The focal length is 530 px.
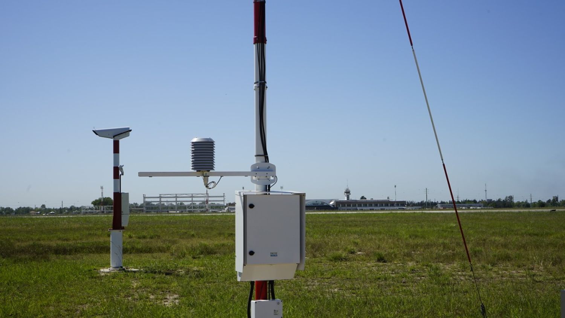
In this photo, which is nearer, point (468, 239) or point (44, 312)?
point (44, 312)

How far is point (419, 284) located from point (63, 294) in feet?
20.9

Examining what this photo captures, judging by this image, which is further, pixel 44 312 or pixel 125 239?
pixel 125 239

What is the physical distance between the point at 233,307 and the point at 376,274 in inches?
189

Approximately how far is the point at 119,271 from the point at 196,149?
801 cm

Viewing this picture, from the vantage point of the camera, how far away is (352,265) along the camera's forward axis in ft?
43.1

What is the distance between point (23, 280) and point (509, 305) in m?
8.60

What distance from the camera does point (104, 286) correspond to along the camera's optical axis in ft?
31.0

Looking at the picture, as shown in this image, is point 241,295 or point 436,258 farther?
point 436,258

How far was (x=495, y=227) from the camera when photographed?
28641mm

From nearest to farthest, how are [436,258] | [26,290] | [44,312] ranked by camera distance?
[44,312] → [26,290] → [436,258]

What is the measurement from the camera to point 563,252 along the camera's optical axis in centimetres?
1515

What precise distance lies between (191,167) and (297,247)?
115 cm

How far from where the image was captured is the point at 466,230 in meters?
25.4

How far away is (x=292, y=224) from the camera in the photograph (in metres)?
4.17

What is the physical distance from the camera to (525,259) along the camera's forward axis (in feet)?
45.0

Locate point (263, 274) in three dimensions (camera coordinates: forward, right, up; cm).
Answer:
(422, -15, -92)

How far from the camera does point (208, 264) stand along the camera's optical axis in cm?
1290

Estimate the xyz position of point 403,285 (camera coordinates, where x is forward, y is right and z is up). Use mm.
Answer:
(10078, 2322, -2416)

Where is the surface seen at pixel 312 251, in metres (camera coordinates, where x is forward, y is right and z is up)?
(16.06, 0.91, -2.82)

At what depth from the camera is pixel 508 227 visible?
91.5ft

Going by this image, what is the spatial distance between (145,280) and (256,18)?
23.6 feet

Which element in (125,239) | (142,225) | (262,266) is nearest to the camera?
(262,266)
